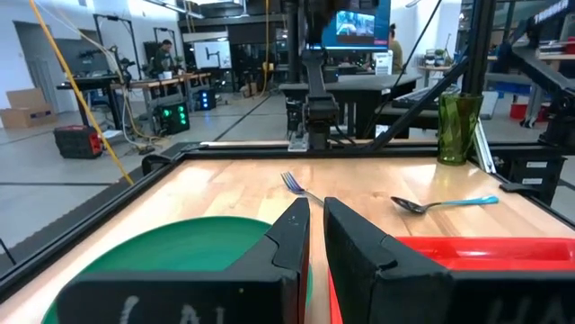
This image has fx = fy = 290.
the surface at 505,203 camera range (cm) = 48.6
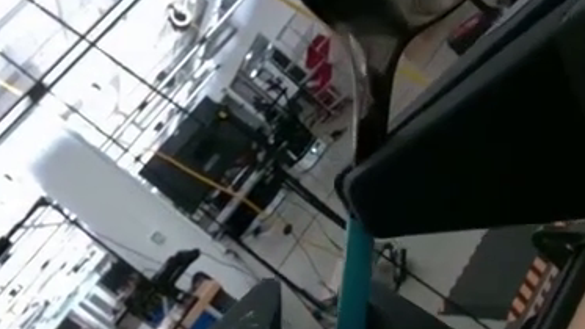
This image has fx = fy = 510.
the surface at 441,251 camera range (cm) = 290.9
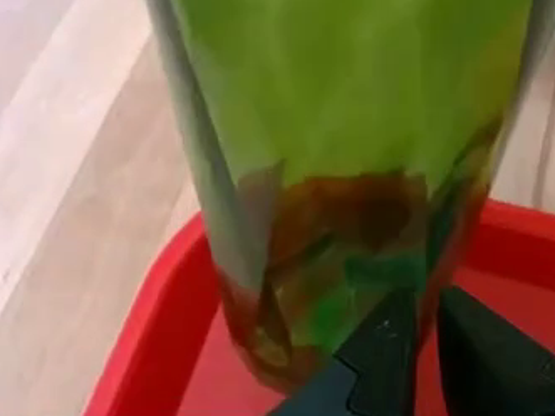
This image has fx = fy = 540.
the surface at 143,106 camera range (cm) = 25.4
